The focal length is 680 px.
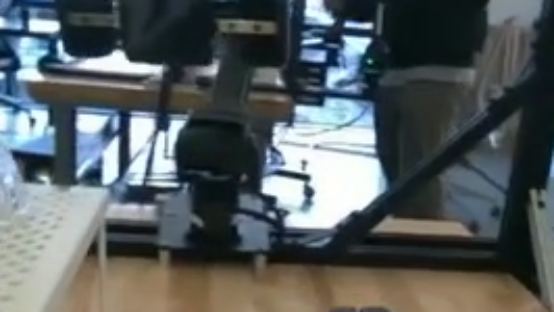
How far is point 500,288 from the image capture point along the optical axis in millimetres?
773

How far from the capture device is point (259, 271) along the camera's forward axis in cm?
76.8

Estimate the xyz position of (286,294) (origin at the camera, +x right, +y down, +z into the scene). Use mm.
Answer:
(10, 149, 710)

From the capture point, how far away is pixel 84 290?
0.684 meters

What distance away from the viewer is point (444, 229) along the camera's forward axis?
91.2 cm

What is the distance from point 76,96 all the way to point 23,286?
5.958 feet

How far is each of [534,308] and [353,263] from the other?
0.213m

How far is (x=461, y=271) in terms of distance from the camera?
0.816m

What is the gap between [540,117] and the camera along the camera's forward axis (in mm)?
775

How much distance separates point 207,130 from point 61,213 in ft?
1.065

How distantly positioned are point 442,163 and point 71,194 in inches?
17.87

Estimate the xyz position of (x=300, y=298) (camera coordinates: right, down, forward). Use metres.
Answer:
(0.026, 0.152, 0.706)

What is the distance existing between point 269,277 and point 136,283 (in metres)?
0.147

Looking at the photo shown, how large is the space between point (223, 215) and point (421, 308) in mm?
249

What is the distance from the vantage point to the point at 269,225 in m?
0.821

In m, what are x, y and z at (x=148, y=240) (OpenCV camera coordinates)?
(-0.150, 0.101, 0.793)

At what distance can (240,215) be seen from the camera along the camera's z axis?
2.694 feet

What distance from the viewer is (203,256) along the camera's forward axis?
0.782 meters
